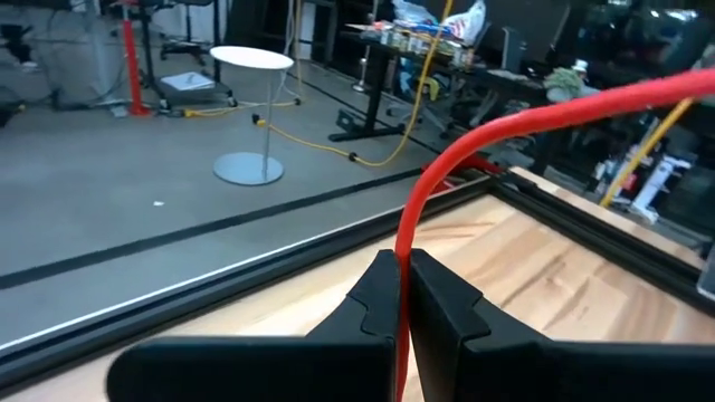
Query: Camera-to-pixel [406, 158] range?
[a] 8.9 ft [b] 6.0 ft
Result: [a] 8.9 ft
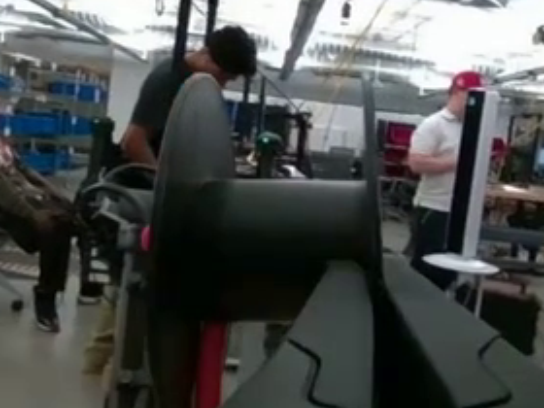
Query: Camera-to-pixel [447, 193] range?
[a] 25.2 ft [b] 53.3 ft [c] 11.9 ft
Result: [c] 11.9 ft
